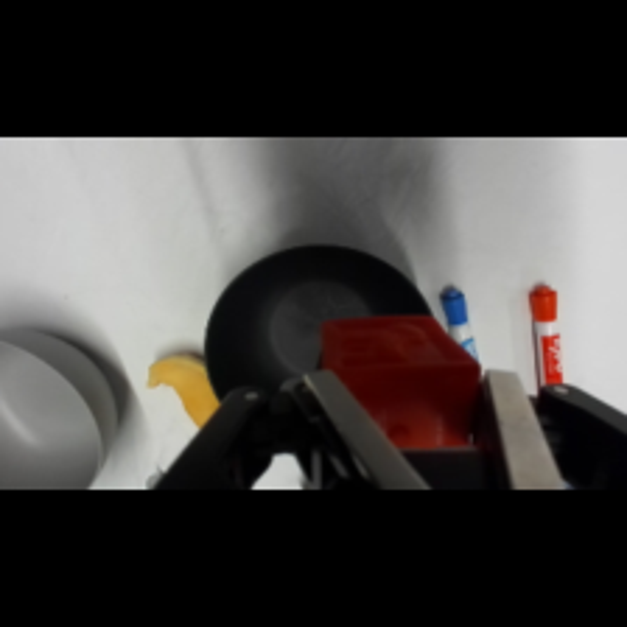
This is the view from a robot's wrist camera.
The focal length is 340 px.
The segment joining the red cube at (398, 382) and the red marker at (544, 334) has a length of 9.2in.
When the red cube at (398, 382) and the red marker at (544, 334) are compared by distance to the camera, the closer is the red cube.
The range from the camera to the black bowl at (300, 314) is 11.5in.
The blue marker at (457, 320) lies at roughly 11.1in from the camera.
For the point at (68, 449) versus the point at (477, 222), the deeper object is the point at (68, 449).
